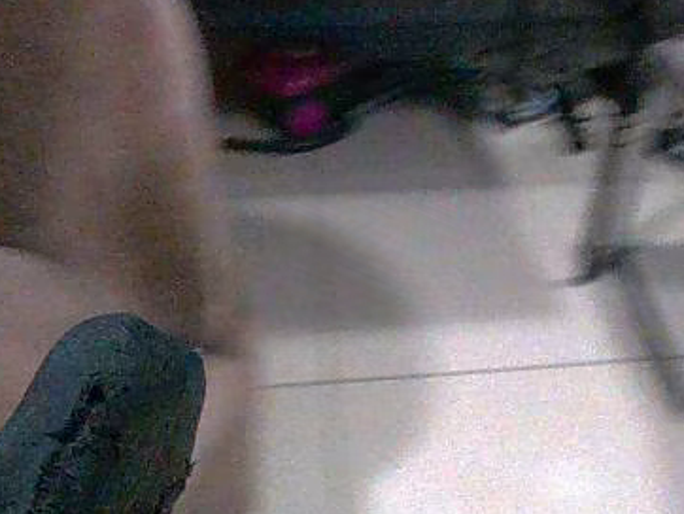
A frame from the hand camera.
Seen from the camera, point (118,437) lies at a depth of 7.5 cm.
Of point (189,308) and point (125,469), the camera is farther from point (189,308).
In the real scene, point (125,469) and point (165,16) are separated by 65.0 cm, point to point.
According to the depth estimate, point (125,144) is 62.3 cm from the camera.
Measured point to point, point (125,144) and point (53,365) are 56.9 cm apart.
